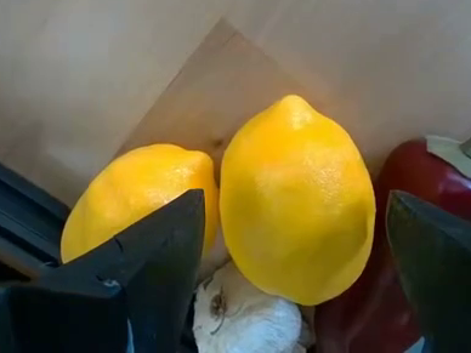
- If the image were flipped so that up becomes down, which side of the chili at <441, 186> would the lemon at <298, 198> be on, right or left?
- Left.
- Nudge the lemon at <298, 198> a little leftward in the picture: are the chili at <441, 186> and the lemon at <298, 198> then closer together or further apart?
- Further apart.
